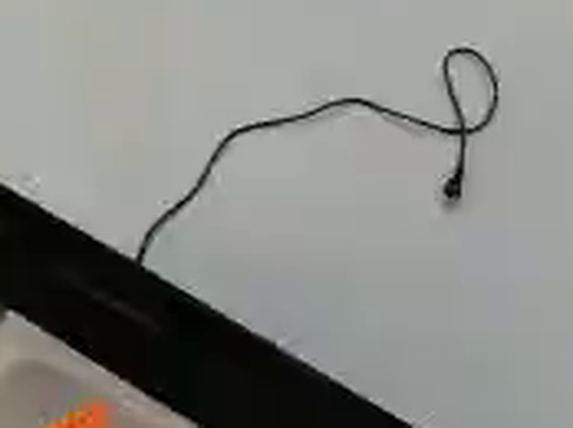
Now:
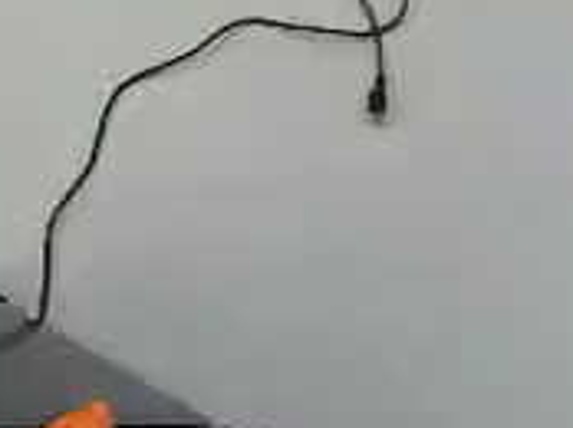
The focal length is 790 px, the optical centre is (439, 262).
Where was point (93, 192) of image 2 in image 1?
[196, 213]
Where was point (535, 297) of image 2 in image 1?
[561, 383]
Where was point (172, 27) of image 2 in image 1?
[291, 94]
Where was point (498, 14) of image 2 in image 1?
[568, 140]
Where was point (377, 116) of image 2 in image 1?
[451, 202]
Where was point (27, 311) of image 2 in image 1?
hidden
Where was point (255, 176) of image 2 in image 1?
[336, 229]
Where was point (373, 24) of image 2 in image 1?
[461, 125]
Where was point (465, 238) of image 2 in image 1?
[509, 320]
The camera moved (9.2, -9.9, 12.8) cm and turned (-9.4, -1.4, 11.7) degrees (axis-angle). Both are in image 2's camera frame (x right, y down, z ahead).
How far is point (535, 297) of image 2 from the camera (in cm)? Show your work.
Same point in image 1: (561, 383)
Lens distortion: small
Without the rotation = (561, 383) rotated by (9.4, 1.4, -11.7) degrees = (588, 225)
Disparity in y = 225 - 297 = -72 px
Pixels from centre = 225 - 262 = -37 px
Depth = (focal length * move down - pixels from centre * move ahead) / disparity = (790 * (-9.9) - (-37) * 12.8) / (-72) = (-7821 - (-473.6)) / (-72) = -7347.4 / (-72) = 102.0 cm
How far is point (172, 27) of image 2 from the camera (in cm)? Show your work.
Same point in image 1: (291, 94)
Lens distortion: small
Without the rotation = (291, 94) rotated by (9.4, 1.4, -11.7) degrees = (259, -12)
Disparity in x = 259 - 172 = 87 px
Pixels from centre = 259 - 439 = -180 px
Depth = (focal length * move right - pixels from centre * move ahead) / disparity = (790 * 9.2 - (-180) * 12.8) / 87 = (7268 - (-2304)) / 87 = 9572 / 87 = 110.0 cm
